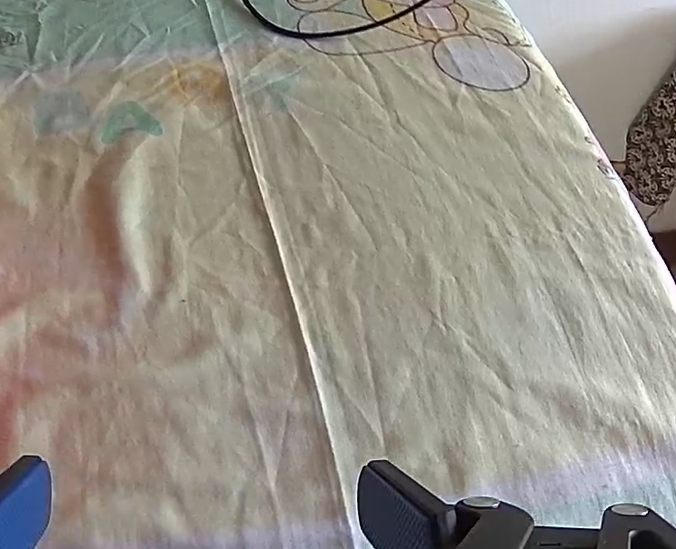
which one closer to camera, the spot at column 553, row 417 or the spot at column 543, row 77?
the spot at column 553, row 417

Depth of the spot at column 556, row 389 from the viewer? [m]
~0.291 m

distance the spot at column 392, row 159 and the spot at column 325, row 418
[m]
~0.158 m

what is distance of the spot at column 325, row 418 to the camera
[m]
~0.274 m

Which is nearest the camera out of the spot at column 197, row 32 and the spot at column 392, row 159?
the spot at column 392, row 159

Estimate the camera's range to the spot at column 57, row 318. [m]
~0.292 m

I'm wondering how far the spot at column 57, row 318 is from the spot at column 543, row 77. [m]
~0.337 m

